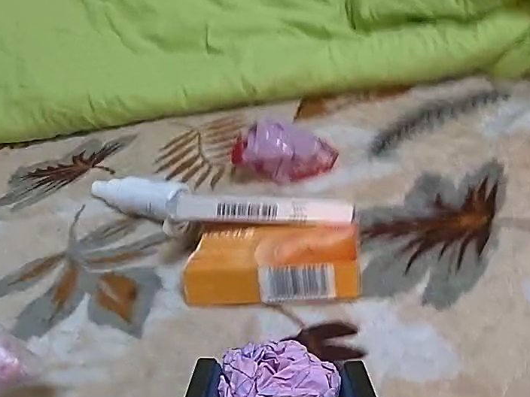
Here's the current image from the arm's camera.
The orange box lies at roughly twenty-seven centimetres from the camera.
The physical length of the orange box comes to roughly ten centimetres.
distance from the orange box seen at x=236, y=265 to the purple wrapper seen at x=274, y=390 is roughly fifteen centimetres
